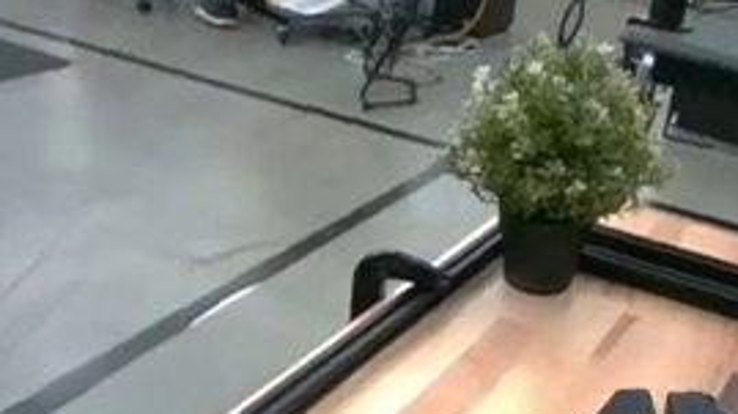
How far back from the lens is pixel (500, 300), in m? 0.7 m
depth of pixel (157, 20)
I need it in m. 4.3 m
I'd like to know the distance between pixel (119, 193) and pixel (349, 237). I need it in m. 0.7 m
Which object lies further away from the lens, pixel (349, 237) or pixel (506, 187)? pixel (349, 237)
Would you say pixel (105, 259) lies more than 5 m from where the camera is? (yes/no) no
